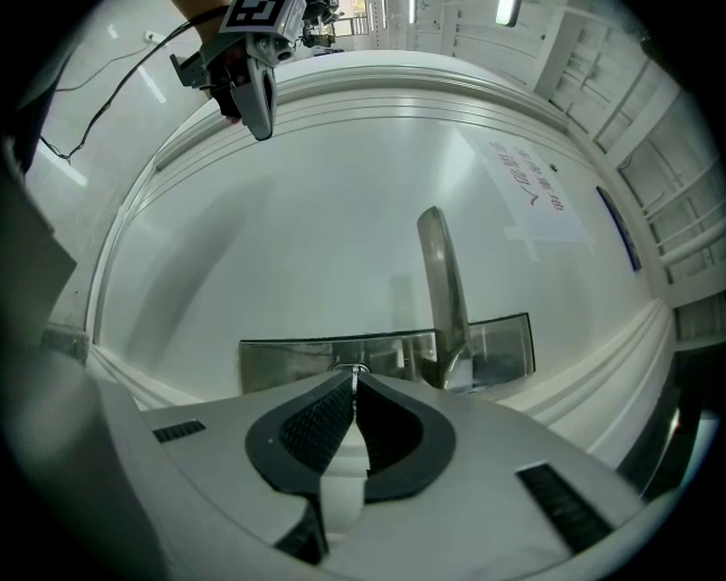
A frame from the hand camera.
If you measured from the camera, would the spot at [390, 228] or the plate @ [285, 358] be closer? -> plate @ [285, 358]
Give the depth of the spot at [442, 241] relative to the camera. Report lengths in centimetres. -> 11.2
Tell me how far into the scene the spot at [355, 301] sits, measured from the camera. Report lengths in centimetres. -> 17.9
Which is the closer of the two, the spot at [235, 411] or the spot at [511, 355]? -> spot at [235, 411]
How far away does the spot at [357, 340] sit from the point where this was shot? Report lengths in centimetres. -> 16.5
